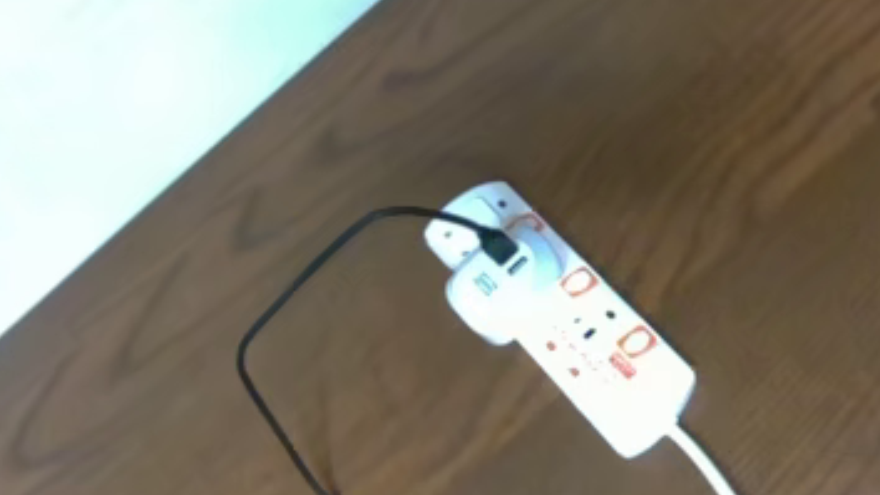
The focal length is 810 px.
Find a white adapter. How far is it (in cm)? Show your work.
Position in the image: (545, 304)
Endpoints: (528, 349), (600, 277)
Apparent span = √((600 - 528)² + (349 - 277)²) = 102 px
Real span ≈ 6.3 cm
Depth = focal length · real span / apparent span = 810 · 6.3 / 102 = 50.0 cm
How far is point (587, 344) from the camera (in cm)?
48.8
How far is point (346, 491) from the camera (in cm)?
53.0
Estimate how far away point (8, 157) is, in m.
0.554
